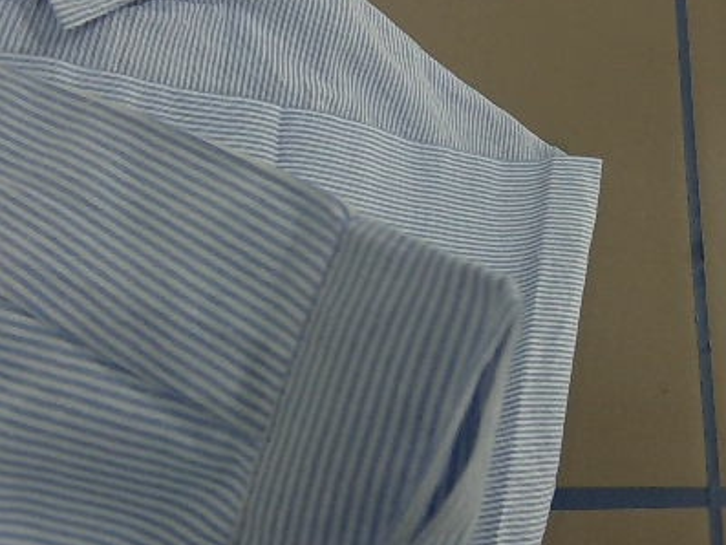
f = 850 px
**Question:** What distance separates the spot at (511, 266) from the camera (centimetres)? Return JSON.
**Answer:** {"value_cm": 38.7}

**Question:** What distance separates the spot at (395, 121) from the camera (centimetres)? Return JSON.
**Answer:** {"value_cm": 37.7}

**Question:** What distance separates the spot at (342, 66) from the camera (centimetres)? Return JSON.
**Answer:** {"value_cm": 36.3}

